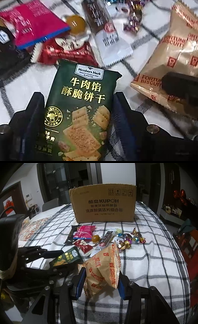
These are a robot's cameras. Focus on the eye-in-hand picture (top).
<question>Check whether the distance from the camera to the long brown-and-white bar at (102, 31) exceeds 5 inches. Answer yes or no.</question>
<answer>yes</answer>
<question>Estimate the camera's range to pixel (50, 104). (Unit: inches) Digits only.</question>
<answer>4.5</answer>
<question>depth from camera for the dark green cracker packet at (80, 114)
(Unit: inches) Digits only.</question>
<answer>4.5</answer>
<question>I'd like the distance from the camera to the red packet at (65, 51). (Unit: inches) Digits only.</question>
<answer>6.0</answer>
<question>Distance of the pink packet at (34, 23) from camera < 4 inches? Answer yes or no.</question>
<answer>no</answer>
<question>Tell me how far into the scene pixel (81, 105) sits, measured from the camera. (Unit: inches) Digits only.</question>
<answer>4.6</answer>
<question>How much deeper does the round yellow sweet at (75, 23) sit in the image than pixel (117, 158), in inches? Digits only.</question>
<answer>2.0</answer>
